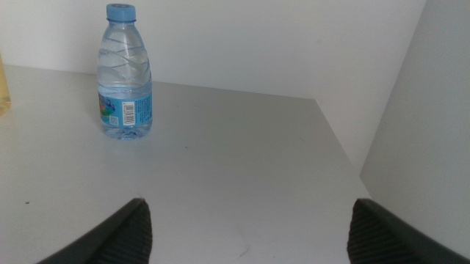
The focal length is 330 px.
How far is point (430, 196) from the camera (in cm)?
52.8
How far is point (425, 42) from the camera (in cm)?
57.4
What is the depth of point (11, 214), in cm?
30.5
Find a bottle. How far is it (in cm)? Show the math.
Location: (125, 75)
Opposite edges: (98, 71), (150, 71)
Apparent size = 150 − 98 = 52 px
Physical size ≈ 6.2 cm
Depth = focal length × physical size ÷ apparent size = 330 × 6.2 ÷ 52 = 39.3 cm
